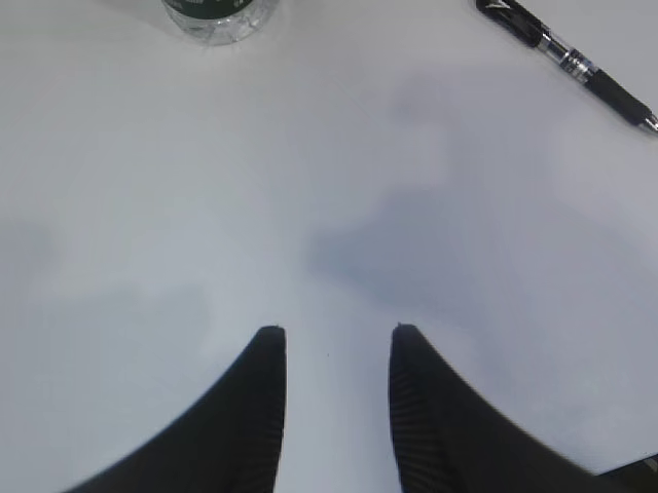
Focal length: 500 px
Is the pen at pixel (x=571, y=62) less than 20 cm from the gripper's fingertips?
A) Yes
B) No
B) No
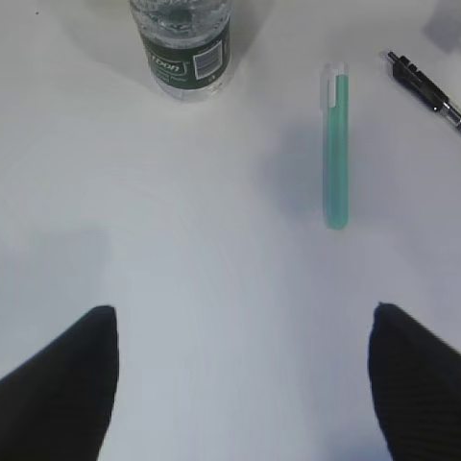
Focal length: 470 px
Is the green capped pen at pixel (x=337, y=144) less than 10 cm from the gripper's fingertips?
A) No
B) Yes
A) No
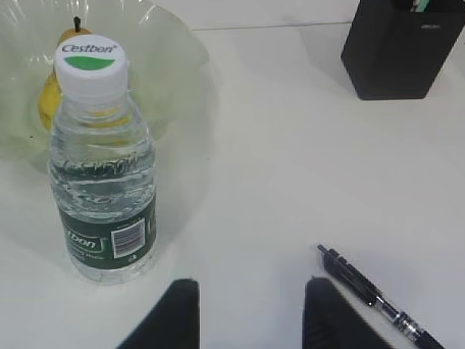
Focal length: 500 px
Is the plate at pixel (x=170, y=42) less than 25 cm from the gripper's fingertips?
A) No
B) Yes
A) No
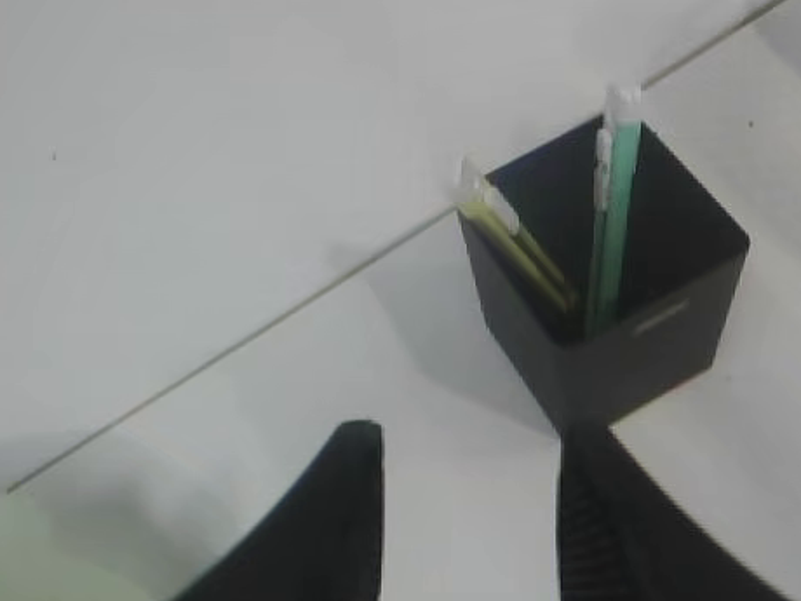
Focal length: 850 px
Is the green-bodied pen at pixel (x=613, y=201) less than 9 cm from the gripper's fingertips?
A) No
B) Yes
A) No
